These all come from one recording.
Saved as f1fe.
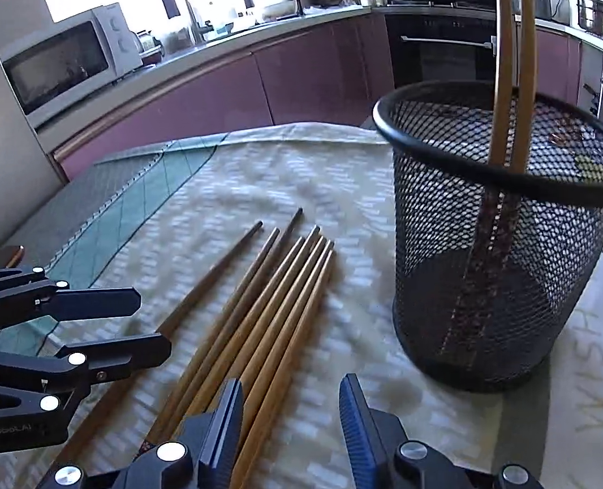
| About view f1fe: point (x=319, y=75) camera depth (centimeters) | 144.8 |
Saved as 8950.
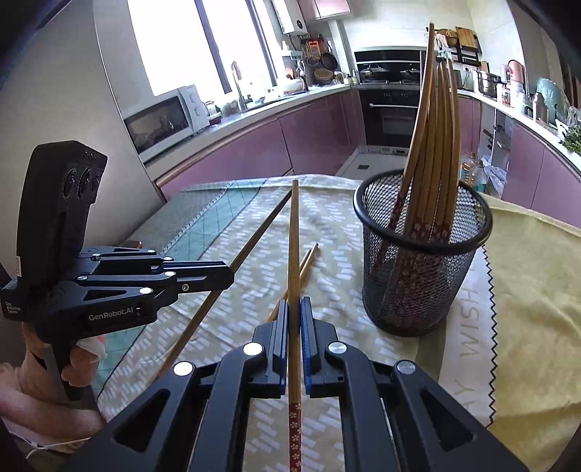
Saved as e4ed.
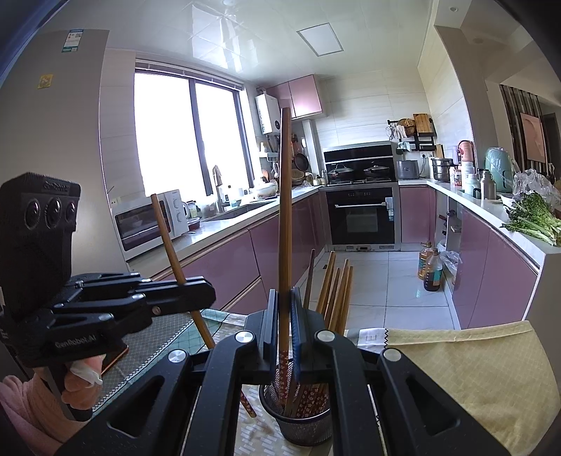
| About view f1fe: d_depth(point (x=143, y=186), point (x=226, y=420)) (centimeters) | 25.3 |
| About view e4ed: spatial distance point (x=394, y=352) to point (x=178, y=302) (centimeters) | 11.5 |
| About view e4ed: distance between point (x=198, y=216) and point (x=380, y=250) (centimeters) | 194.9 |
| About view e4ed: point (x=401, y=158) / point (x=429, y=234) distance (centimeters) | 101.1 |
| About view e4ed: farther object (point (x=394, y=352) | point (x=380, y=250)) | point (x=380, y=250) |
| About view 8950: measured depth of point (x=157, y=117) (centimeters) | 65.8 |
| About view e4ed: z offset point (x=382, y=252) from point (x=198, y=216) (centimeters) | 73.2 |
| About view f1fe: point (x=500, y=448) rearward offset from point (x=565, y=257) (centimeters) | 2.3 |
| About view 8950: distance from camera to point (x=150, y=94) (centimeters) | 83.9 |
